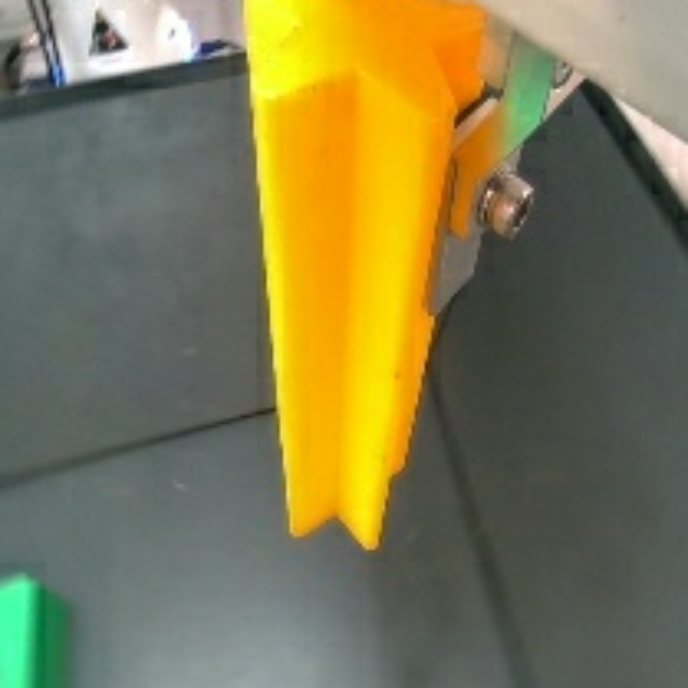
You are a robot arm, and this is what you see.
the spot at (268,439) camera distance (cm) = 44
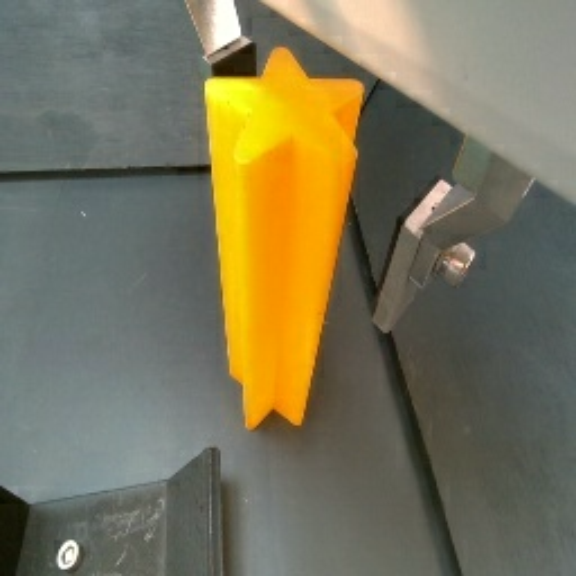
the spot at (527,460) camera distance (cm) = 17
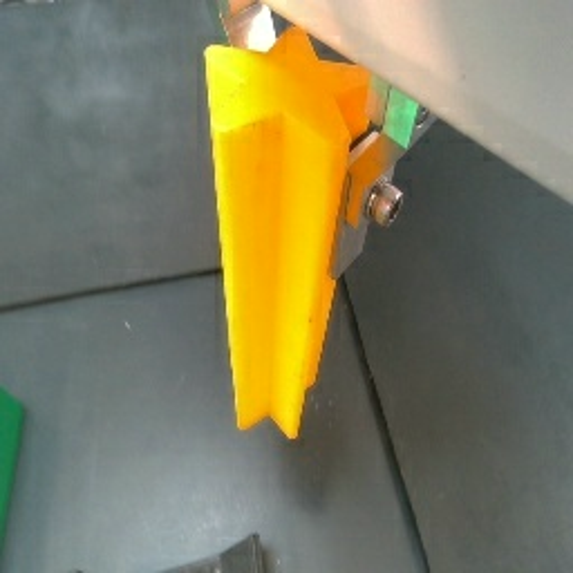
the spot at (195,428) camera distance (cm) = 31
